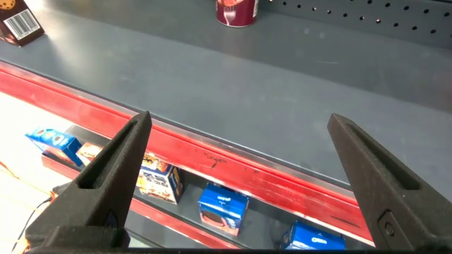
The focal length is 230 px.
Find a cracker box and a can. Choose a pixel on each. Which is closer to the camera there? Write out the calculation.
Cracker box: pixel (223, 204), depth ≈ 47.4 cm
Can: pixel (236, 10), depth ≈ 38.5 cm
Depths: 38.5 < 47.4
Closer to the camera: can
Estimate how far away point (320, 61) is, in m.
0.352
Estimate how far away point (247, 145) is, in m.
0.259
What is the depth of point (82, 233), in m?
0.061
